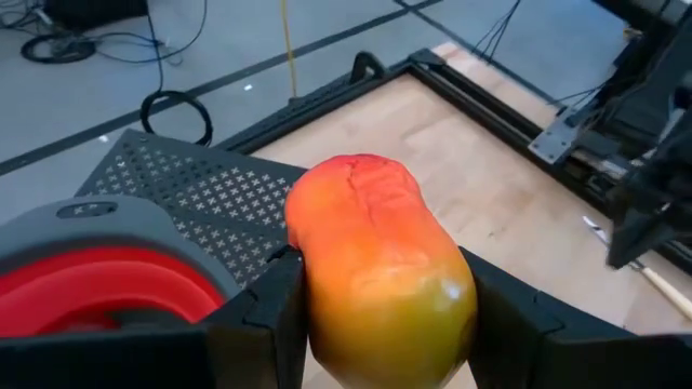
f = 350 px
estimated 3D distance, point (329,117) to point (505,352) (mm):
578
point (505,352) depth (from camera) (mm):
71
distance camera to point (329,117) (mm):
618
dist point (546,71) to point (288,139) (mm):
2520
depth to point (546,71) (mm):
2443
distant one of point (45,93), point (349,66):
point (349,66)
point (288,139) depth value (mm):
574
